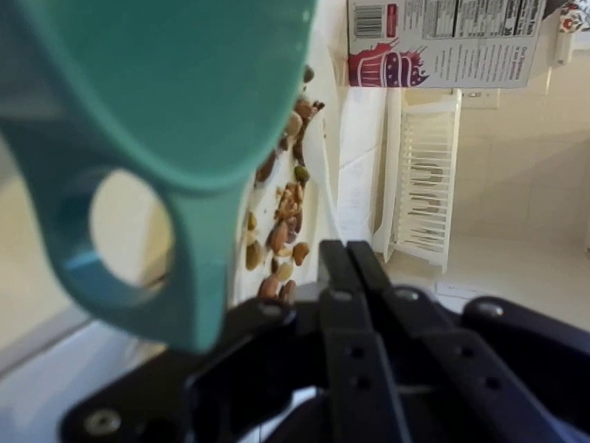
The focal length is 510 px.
Input: What depth does the camera see pixel column 478, row 362 at? (in cm) A rough figure will do. Spell it out.
Output: Ten centimetres.
Input: What depth does the camera see pixel column 262, row 283 at? (in cm) A rough figure will do. Spell it out.
Output: Twenty-eight centimetres.
Input: What depth does the camera see pixel column 271, row 194 at? (in cm) A rough figure will do. Spell it out.
Output: Twenty-eight centimetres.
Input: What depth does the camera see pixel column 113, row 282 at? (in cm) A rough figure will do. Spell it out.
Output: Eight centimetres.
Input: What depth does the camera see pixel column 576, row 14 at? (in cm) A rough figure will do. Spell it out.
Output: One hundred twenty-four centimetres.
